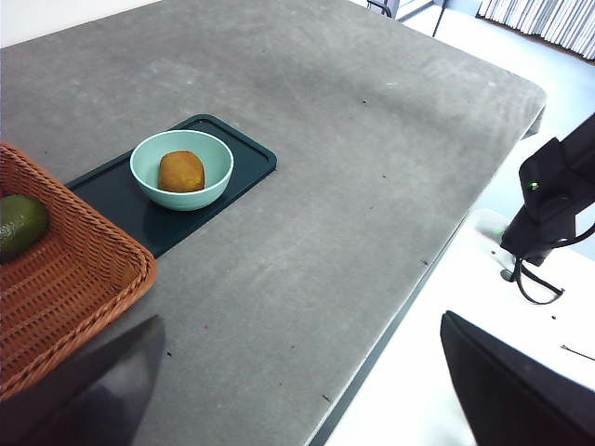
1. Is less or more of the bowl seen at 149,167 found on the photo's right half than on its left half?
less
2. If only the left half of the picture were kept, would the part of the basket seen at 84,270 be cropped out?
no
